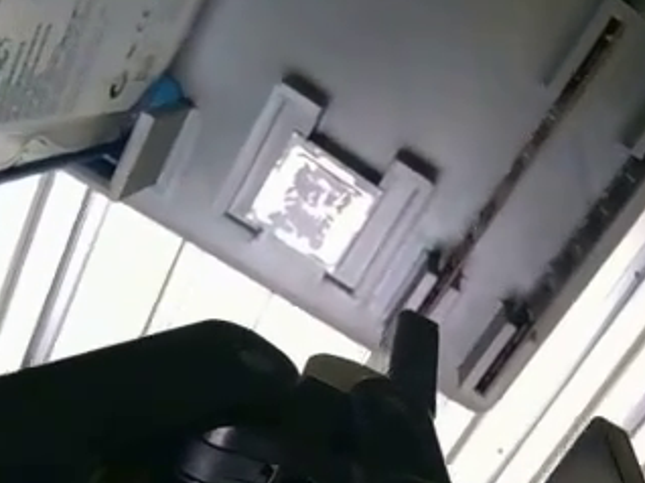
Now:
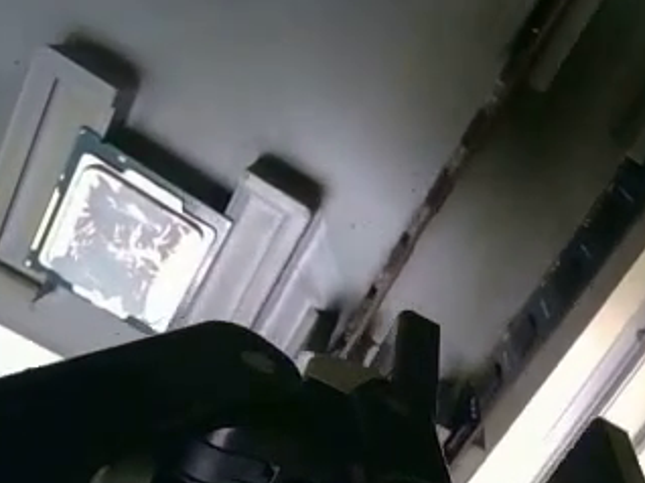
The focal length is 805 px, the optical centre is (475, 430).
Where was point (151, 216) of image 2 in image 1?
[333, 186]
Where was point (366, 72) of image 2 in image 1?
[470, 99]
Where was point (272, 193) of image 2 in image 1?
[409, 171]
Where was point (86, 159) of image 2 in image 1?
[296, 150]
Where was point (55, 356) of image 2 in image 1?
[247, 282]
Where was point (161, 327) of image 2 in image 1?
[332, 262]
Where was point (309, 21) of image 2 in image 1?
[437, 67]
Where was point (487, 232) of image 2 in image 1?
[542, 200]
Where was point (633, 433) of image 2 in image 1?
[633, 340]
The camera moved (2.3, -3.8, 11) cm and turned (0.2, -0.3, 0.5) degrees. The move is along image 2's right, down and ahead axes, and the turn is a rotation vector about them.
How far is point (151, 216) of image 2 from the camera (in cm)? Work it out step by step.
Match in image 1: (333, 186)
Lens distortion: small
With the camera's turn undone = (333, 186) rotated by (-0.2, 0.3, -0.5) degrees = (335, 191)
Disparity in x = 335 − 151 = 184 px
Pixels from centre = 335 − 475 = -140 px
Depth = (focal length × move right − pixels from centre × move ahead) / disparity = (805 × 2.3 − (-140) × 11) / 184 = (1851.5 − (-1540)) / 184 = 3391.5 / 184 = 18.4 cm
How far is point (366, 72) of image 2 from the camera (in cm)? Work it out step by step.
Match in image 1: (470, 99)
Lens distortion: small
With the camera's turn undone = (470, 99) rotated by (-0.2, 0.3, -0.5) degrees = (471, 102)
Disparity in x = 471 − 366 = 105 px
Pixels from centre = 471 − 475 = -4 px
Depth = (focal length × move right − pixels from centre × move ahead) / disparity = (805 × 2.3 − (-4) × 11) / 105 = (1851.5 − (-44)) / 105 = 1895.5 / 105 = 18.1 cm
